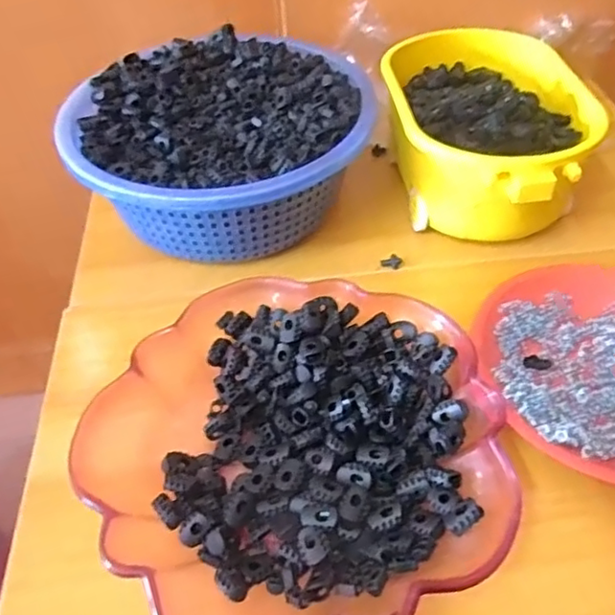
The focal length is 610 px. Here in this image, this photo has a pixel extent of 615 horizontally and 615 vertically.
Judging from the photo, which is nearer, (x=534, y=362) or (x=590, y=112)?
(x=534, y=362)

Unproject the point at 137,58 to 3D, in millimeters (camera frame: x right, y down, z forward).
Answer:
(-165, -242, 596)

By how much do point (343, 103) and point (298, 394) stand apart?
10.39 inches

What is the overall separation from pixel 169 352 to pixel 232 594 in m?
0.16

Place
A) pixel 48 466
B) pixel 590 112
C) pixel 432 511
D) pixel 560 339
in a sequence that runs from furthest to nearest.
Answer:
pixel 590 112 > pixel 560 339 > pixel 48 466 > pixel 432 511

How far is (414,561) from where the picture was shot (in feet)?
1.09

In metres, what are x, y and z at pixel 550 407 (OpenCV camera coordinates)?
(0.166, 0.068, 0.419)

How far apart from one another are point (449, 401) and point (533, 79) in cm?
38.5

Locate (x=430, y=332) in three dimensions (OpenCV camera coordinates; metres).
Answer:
(0.085, 0.018, 0.425)

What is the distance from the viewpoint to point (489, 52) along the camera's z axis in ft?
2.08

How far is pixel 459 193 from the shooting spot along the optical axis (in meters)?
0.50

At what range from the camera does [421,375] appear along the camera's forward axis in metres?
0.41

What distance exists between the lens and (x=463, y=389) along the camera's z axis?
0.39 meters

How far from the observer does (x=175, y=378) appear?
1.389ft

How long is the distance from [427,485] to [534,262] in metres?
0.28

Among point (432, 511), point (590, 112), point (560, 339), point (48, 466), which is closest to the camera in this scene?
point (432, 511)

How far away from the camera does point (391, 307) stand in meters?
0.43

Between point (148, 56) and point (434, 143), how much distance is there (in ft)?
1.03

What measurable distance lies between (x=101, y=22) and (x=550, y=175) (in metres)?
0.54

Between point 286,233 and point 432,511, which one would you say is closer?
point 432,511

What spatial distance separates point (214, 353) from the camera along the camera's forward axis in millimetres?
438

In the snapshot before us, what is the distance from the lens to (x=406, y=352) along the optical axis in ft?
1.40
